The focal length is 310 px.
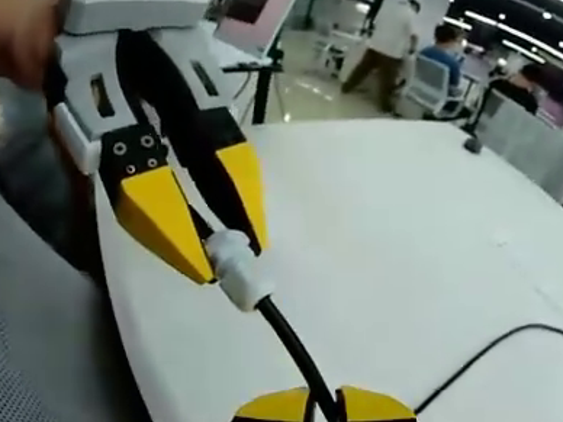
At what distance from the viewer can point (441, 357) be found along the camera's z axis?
28.1 centimetres

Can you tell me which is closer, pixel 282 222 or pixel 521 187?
pixel 282 222

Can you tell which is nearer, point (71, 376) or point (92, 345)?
point (71, 376)

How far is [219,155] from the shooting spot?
0.451ft

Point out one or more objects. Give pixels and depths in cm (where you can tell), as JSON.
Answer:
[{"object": "gland", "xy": [234, 270], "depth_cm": 11.8}, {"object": "grey mesh chair", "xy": [9, 415]}]

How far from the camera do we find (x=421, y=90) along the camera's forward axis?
104.56 inches

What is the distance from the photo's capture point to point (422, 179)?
2.014ft

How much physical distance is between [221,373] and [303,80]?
14.166ft

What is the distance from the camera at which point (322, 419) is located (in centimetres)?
22.0

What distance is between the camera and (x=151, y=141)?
11.6 centimetres

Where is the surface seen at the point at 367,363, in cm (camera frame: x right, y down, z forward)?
(8.4, 15.2, 27.1)

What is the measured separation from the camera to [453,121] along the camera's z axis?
107.03 inches

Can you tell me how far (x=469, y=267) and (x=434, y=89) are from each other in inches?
106.92

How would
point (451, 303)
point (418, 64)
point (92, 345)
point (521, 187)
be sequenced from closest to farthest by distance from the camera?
point (92, 345) → point (451, 303) → point (521, 187) → point (418, 64)

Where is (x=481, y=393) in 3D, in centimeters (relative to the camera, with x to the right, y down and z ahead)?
(21.9, 20.1, 24.3)

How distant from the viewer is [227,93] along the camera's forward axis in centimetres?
15.5

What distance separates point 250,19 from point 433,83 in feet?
8.401

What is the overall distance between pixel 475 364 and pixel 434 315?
0.083 metres
